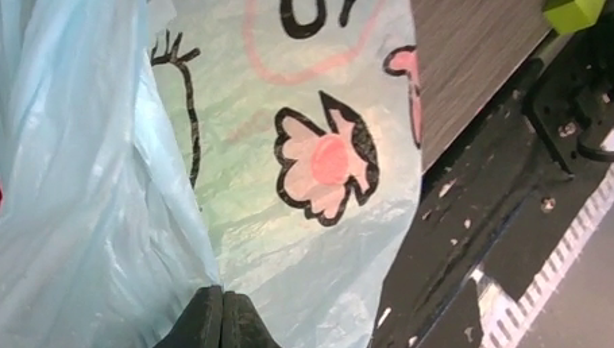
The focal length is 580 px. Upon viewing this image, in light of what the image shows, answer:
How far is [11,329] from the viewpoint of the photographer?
127 mm

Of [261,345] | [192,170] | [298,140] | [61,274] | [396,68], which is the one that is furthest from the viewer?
[396,68]

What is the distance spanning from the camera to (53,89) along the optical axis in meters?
0.140

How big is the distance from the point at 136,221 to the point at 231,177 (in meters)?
0.050

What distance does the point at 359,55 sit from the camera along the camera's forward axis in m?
0.217

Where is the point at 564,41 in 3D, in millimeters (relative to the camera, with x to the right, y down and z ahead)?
(185, -95, 463)

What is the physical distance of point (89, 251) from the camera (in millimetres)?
135

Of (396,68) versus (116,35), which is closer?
(116,35)

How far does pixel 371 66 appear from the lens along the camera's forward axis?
0.722 feet

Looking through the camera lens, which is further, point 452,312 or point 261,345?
point 452,312

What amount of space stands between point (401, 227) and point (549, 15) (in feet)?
0.979

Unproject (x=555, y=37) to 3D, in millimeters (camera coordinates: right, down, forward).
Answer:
(177, -98, 460)

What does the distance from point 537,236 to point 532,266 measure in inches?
0.84

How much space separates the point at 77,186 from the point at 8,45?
0.045 m

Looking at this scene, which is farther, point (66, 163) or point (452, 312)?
point (452, 312)

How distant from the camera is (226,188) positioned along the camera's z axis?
0.187 meters

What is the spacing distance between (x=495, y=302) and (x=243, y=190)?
0.876 ft

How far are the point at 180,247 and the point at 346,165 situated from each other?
8.0 centimetres

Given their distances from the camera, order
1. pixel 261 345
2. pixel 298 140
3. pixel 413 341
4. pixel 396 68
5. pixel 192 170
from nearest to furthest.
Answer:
pixel 261 345
pixel 192 170
pixel 298 140
pixel 396 68
pixel 413 341

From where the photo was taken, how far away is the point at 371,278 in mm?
209

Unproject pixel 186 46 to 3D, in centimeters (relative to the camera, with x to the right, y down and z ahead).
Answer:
(-3.9, -4.0, 18.7)

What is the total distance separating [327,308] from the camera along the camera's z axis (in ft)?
0.644

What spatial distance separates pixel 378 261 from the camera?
212mm
